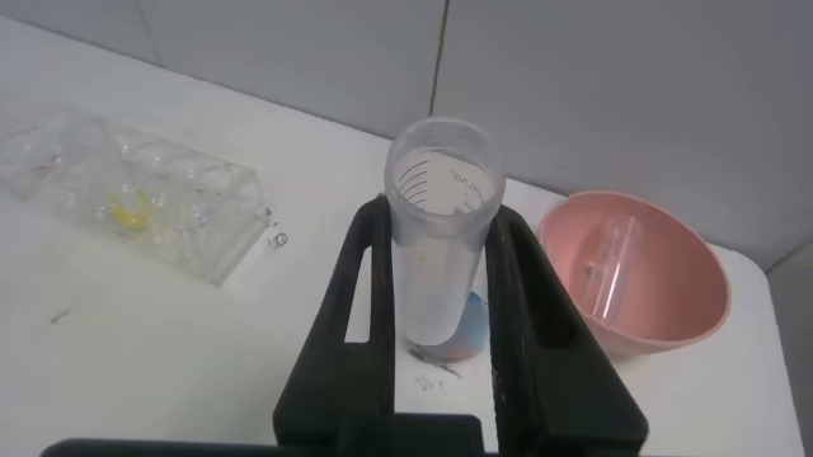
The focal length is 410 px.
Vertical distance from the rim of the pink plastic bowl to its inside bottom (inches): 2.7
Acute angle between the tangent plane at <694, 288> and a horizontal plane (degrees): 71
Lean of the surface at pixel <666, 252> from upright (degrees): 22
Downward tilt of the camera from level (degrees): 50
